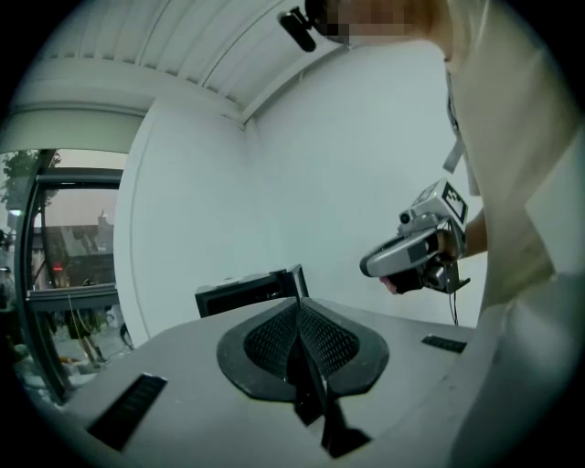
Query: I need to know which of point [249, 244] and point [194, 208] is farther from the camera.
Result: point [249, 244]
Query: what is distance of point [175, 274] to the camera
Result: 59.5 centimetres
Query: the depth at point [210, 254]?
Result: 79.1 centimetres
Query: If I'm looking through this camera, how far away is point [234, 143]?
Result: 116.5 centimetres
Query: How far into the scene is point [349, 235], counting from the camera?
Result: 80.4 centimetres
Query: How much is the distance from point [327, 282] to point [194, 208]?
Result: 99.4 centimetres
